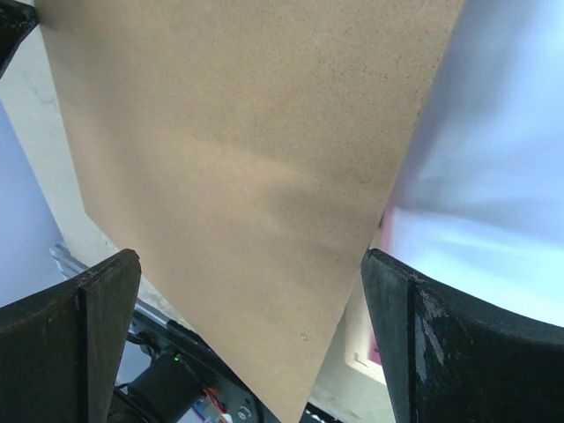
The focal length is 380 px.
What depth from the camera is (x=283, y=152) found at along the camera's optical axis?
0.17 metres

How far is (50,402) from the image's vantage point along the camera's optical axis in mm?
80

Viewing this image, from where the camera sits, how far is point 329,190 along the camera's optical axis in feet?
0.54

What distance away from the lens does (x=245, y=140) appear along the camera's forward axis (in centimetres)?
18.5

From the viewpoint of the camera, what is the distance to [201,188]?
22.7 cm

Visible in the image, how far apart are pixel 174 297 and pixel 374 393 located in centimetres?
17.6

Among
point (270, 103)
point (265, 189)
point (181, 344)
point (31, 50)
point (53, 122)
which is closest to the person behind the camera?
point (270, 103)

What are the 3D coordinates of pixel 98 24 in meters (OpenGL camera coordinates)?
(-0.115, 0.117, -0.231)

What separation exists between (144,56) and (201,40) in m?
0.05

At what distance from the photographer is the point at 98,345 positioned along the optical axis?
10.6 cm

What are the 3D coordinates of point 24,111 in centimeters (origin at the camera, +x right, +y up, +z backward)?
(-26.9, 10.4, -37.8)

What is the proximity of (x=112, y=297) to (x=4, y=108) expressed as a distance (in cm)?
45.3

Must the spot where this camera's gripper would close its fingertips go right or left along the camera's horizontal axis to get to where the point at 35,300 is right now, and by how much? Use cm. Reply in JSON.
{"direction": "left", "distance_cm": 4.8}

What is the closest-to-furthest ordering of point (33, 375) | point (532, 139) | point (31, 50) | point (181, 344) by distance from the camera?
1. point (33, 375)
2. point (532, 139)
3. point (31, 50)
4. point (181, 344)

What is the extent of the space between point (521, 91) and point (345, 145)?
0.06 metres

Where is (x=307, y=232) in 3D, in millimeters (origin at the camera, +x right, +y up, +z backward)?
(12, -10, -182)

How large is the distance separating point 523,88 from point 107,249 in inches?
16.20

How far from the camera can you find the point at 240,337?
10.78 inches

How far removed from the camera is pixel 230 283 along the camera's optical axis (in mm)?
250

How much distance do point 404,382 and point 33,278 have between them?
0.58m

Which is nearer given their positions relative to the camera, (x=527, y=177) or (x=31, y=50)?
(x=527, y=177)

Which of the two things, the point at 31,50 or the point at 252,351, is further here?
the point at 31,50

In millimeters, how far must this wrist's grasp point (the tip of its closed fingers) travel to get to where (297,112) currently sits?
62

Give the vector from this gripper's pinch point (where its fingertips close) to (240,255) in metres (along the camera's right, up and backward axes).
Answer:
(-0.013, -0.008, -0.079)

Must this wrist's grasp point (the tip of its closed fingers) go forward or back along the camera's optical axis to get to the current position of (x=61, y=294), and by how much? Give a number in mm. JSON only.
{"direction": "back", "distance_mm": 57}

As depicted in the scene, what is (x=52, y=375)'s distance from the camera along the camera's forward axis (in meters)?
0.08
